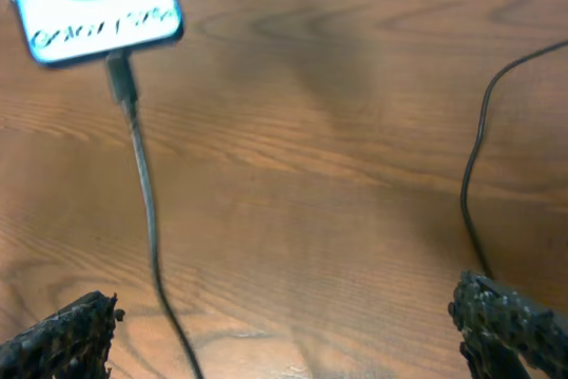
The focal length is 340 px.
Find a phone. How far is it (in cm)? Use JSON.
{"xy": [76, 29], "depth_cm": 16.4}
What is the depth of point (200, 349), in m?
0.351
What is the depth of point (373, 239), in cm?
35.2
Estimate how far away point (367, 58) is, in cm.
45.8
